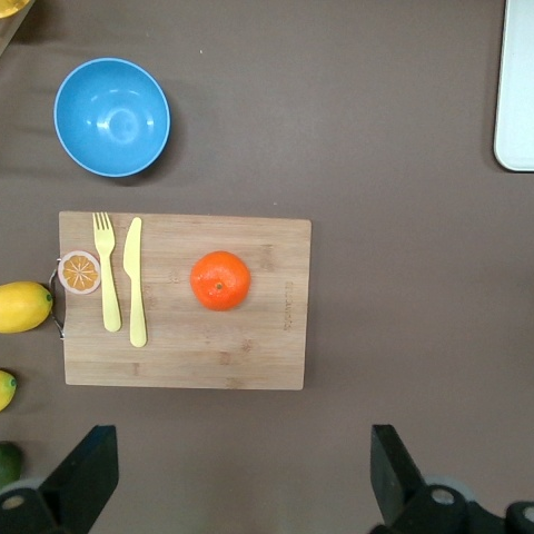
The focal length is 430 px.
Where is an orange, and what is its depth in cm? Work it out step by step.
Position in the image: (220, 278)
Edges: (208, 255), (233, 306)
Apparent span = √((233 - 208)² + (306 - 255)²) = 57 px
Real span ≈ 7.0 cm
Depth = focal length × real span / apparent span = 430 × 7.0 / 57 = 52.8 cm
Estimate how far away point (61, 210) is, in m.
0.570
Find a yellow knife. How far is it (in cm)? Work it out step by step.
Position in the image: (131, 250)
Edges: (131, 222), (137, 346)
Apparent span = √((137 - 131)² + (346 - 222)²) = 124 px
Real span ≈ 16.7 cm
Depth = focal length × real span / apparent span = 430 × 16.7 / 124 = 57.9 cm
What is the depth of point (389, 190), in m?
0.583
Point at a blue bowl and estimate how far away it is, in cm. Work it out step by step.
Position in the image: (111, 114)
Edges: (112, 58), (112, 176)
Apparent span = 176 - 58 = 118 px
Real span ≈ 13.7 cm
Depth = focal length × real span / apparent span = 430 × 13.7 / 118 = 49.9 cm
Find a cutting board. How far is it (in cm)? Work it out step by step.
Position in the image: (245, 347)
Edges: (64, 297), (307, 306)
Apparent span = √((307 - 64)² + (306 - 297)²) = 243 px
Real span ≈ 32.5 cm
Depth = focal length × real span / apparent span = 430 × 32.5 / 243 = 57.5 cm
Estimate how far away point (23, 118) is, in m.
0.552
